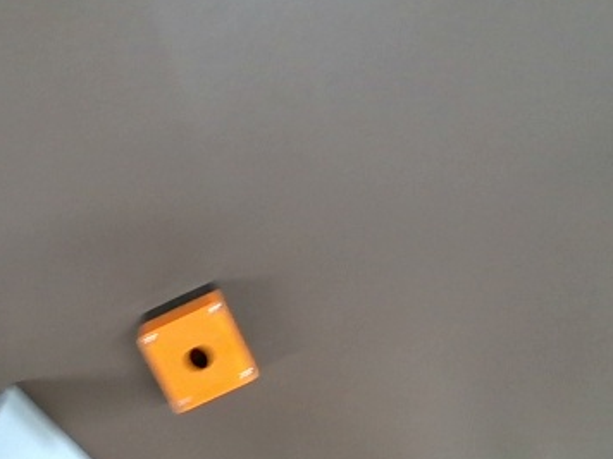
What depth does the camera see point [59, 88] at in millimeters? 537
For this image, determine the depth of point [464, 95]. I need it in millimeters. 602
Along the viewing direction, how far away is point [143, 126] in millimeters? 555
